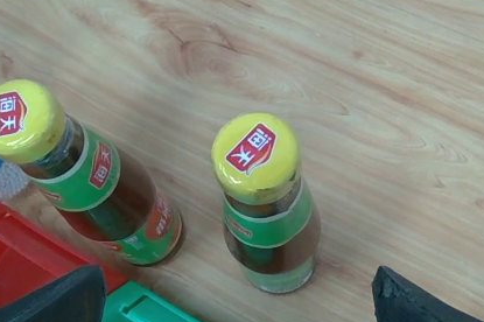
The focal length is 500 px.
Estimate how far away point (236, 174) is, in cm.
17.8
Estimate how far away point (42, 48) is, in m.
0.435
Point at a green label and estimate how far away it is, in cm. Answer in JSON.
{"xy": [81, 188], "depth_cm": 23.4}
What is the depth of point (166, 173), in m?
0.388
